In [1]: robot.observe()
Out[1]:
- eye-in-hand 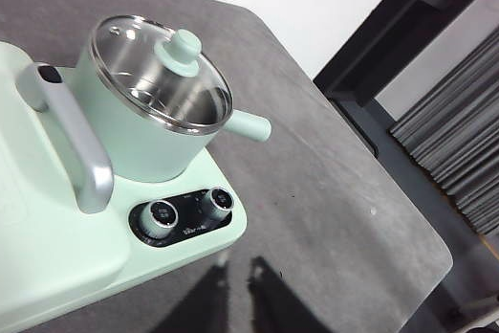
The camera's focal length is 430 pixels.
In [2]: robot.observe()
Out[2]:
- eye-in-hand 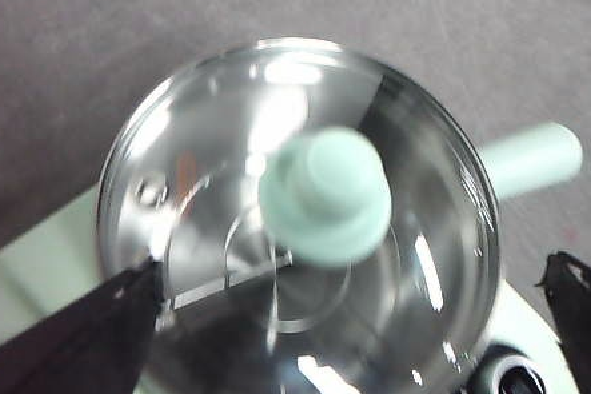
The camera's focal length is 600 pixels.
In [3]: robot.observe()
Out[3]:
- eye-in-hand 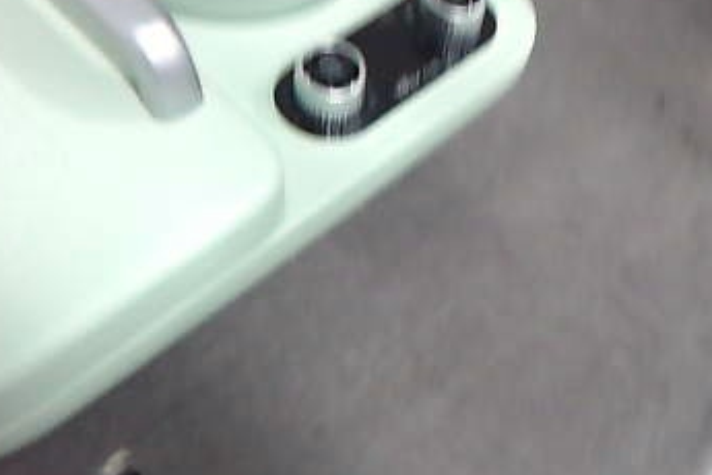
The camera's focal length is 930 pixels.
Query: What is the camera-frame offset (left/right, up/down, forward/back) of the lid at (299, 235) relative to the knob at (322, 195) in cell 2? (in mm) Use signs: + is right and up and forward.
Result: (-8, -15, +11)
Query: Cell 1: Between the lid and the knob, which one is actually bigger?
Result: lid
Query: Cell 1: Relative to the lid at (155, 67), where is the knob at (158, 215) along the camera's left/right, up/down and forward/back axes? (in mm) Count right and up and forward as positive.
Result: (+5, -142, -14)
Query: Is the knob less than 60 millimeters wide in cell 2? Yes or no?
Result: Yes
